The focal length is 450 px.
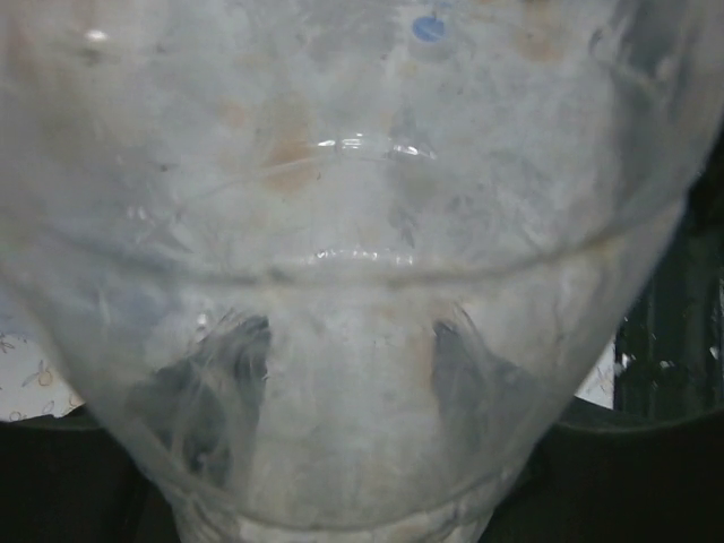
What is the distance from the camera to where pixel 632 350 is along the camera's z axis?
0.283 meters

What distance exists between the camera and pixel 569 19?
0.342 metres

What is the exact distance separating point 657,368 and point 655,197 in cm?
12.0

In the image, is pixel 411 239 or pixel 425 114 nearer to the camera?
pixel 411 239

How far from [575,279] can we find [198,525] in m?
0.276

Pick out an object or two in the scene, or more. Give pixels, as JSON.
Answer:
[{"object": "clear bottle", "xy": [362, 283]}]

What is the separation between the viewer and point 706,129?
1.022 ft

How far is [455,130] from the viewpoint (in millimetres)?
317

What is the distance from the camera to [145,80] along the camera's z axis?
1.044 feet

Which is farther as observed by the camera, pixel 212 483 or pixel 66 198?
pixel 66 198

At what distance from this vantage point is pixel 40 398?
0.874ft

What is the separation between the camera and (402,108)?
31.9cm

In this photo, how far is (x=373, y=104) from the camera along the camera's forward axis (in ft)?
1.047

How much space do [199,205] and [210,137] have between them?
0.051m

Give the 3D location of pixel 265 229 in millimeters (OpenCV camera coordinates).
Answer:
(-58, -31, 292)

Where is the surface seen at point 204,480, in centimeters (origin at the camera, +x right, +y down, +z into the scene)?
(-3.0, 4.1, 8.9)

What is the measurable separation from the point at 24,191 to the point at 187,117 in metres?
0.119
